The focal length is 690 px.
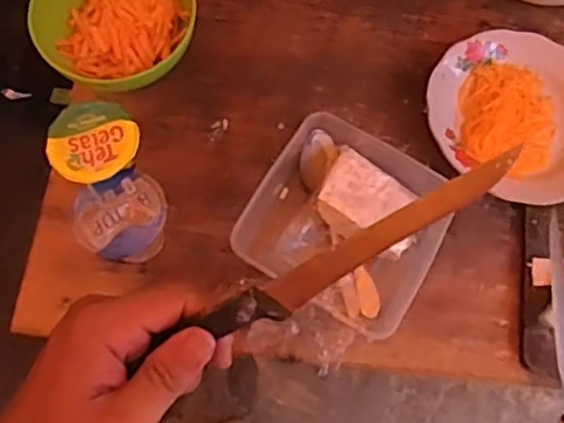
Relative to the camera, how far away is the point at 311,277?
1.050 feet

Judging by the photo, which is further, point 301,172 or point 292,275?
point 301,172

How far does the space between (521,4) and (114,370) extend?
590mm

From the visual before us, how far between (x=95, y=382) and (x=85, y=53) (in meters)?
0.41

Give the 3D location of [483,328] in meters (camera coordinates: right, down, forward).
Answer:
(0.179, 0.101, 0.629)

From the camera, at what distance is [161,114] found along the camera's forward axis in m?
0.66

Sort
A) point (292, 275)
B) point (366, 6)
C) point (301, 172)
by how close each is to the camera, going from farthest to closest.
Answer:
1. point (366, 6)
2. point (301, 172)
3. point (292, 275)

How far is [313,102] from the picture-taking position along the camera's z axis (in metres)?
0.68

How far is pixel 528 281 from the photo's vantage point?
2.054 ft

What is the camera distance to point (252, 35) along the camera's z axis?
686 millimetres

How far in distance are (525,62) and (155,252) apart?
0.41m

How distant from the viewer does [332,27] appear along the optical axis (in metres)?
0.70

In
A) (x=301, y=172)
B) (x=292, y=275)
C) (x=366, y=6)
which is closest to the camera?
(x=292, y=275)

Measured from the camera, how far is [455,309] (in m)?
0.63

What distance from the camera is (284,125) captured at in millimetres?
672

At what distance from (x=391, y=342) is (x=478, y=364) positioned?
0.08 meters

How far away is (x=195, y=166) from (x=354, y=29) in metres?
0.22

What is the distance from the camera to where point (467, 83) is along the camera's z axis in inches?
26.54

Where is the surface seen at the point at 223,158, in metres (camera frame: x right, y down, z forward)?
(-0.056, -0.053, 0.663)

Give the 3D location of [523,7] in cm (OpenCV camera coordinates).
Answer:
(26.2, -22.1, 71.7)

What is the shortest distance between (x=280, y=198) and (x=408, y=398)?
0.81 m

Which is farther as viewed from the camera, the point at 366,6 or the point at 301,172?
the point at 366,6

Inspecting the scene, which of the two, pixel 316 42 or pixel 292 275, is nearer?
pixel 292 275
